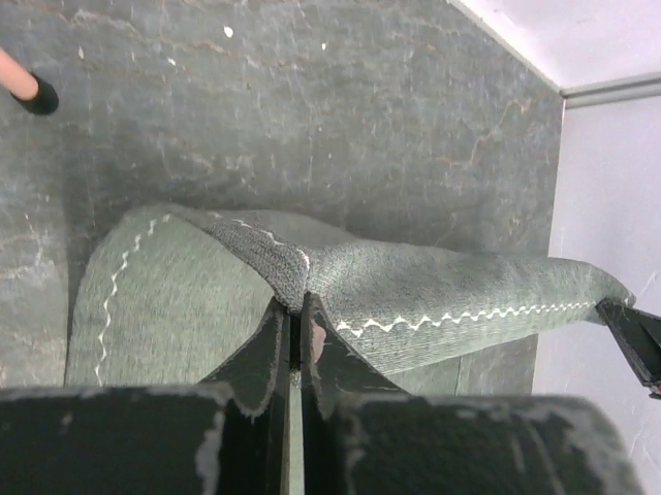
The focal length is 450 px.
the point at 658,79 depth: 71 cm
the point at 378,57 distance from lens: 45 cm
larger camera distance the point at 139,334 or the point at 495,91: the point at 495,91
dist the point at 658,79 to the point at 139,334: 82 cm
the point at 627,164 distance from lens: 74 cm
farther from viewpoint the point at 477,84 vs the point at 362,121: the point at 477,84
